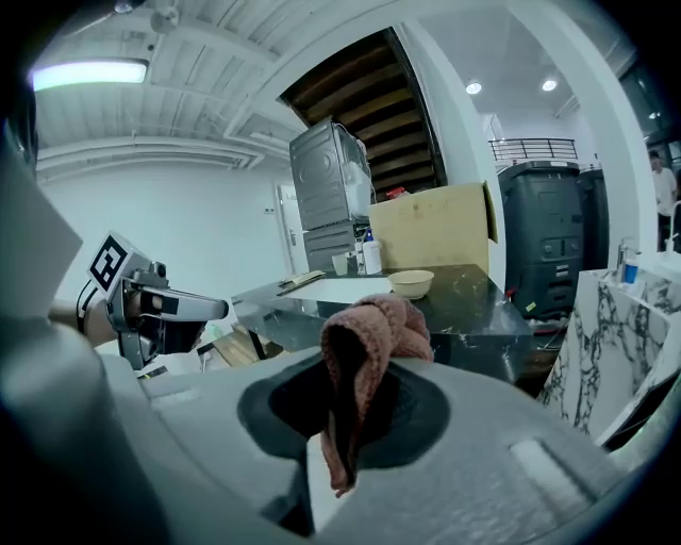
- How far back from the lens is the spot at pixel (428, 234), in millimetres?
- 653 millimetres.
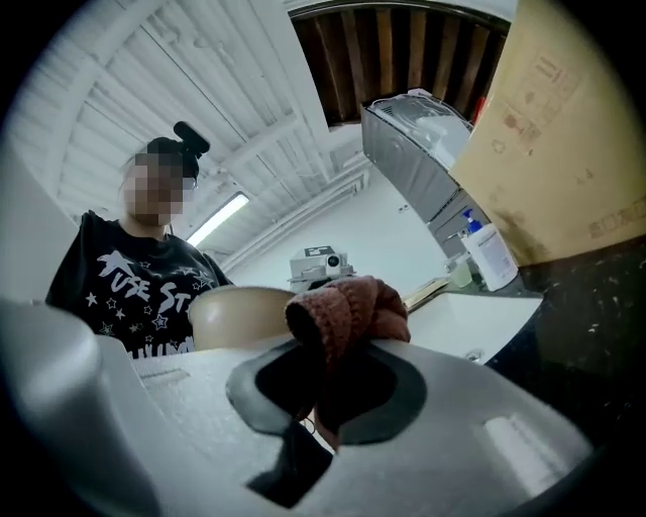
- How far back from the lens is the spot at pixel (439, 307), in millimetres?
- 422 millimetres.
